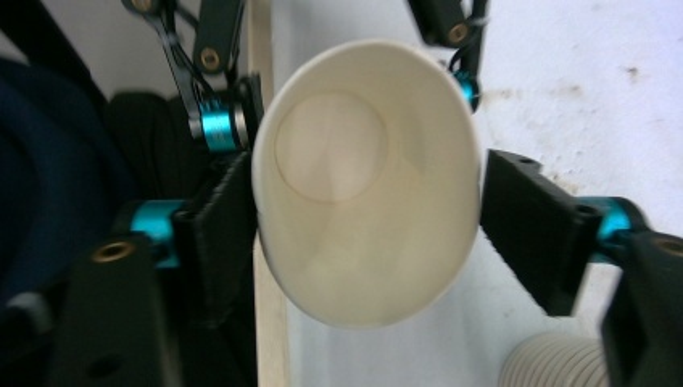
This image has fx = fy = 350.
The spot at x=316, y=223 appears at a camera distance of 11.9 centimetres.
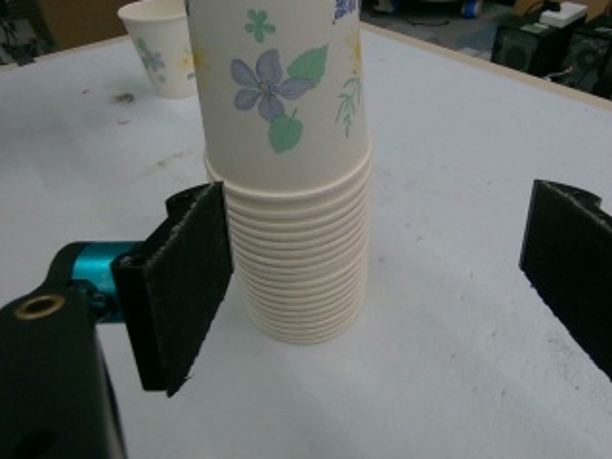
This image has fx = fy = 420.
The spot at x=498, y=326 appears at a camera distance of 22.0 centimetres.
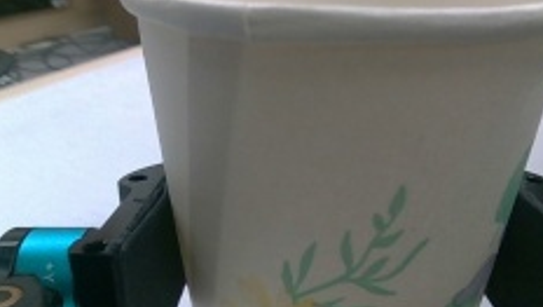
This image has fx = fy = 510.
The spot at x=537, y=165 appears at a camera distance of 36.8 centimetres.
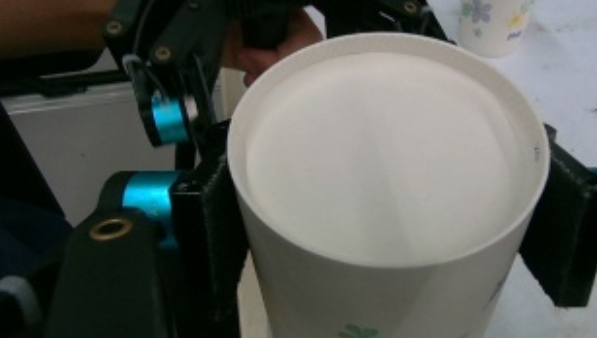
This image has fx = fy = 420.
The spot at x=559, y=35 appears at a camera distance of 36.3 centimetres.
